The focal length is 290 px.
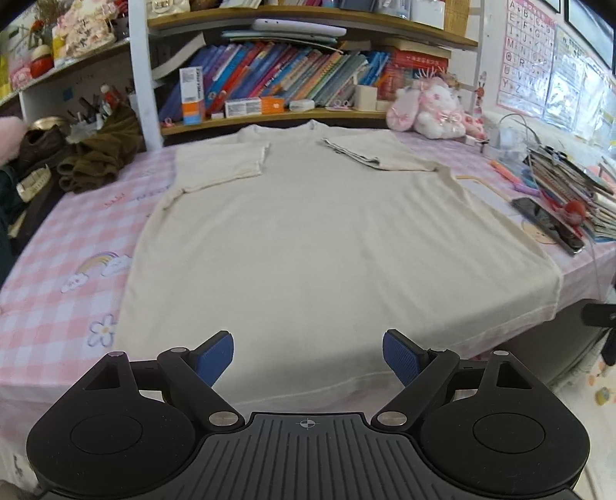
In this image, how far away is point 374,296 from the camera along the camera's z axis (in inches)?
9.93

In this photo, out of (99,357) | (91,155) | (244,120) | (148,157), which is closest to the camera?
(99,357)

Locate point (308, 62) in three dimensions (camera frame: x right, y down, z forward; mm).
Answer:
(-2, -541, 629)

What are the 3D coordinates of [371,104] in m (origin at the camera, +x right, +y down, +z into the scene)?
(0.171, -0.445, 0.692)

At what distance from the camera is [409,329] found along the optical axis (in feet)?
0.74

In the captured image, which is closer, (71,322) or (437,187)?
(71,322)

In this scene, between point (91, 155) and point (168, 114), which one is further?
point (168, 114)

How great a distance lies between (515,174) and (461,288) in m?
0.49

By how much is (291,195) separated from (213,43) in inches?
21.02

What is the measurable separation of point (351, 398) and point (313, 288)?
103 mm

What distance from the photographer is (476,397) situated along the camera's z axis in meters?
0.06

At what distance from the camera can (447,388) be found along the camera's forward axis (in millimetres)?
75

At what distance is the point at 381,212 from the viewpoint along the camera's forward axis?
0.36 meters

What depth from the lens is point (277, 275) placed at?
270 mm

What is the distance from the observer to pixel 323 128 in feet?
2.09

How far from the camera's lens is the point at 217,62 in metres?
0.56

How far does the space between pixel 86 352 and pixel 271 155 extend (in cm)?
44.3

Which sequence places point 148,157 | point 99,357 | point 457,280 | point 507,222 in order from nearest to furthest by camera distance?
point 99,357, point 457,280, point 507,222, point 148,157

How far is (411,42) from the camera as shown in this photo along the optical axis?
0.62 metres

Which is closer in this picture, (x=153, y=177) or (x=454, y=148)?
(x=153, y=177)

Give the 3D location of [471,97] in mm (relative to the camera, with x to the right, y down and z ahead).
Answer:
(518, -539, 697)

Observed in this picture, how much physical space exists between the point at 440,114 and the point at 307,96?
36.2 cm

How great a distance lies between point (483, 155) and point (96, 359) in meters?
0.86
